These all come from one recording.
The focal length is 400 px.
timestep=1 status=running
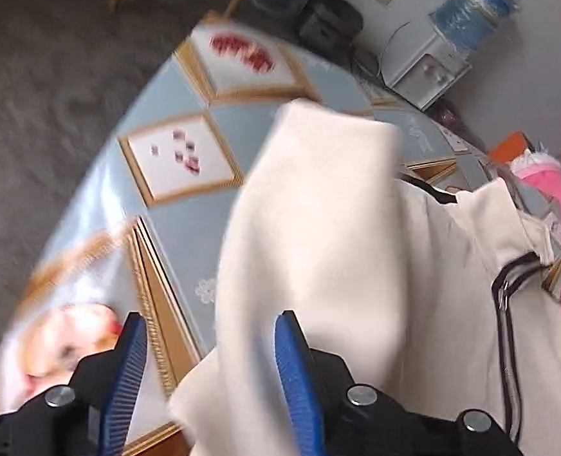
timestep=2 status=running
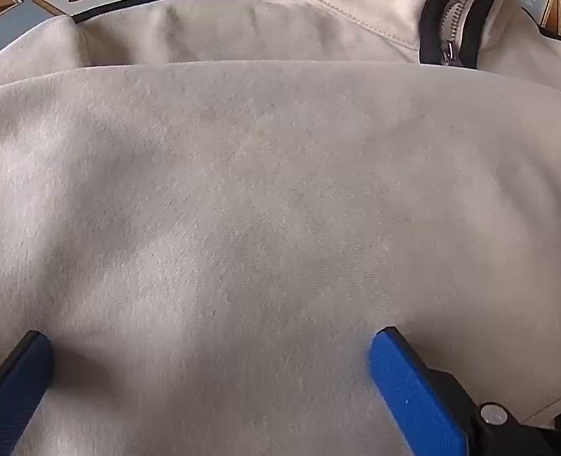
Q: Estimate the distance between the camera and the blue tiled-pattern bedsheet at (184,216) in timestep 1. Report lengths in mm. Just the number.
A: 220
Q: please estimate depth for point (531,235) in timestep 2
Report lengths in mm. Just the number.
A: 139
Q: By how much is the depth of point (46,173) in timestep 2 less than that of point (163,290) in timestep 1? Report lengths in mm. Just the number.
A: 79
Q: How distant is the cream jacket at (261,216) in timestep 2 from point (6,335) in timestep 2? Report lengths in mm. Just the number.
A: 86
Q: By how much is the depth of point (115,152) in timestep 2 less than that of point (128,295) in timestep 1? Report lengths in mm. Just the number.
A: 60
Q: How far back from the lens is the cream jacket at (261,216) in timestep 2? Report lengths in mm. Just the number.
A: 124
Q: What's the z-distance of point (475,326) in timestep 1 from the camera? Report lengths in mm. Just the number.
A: 325
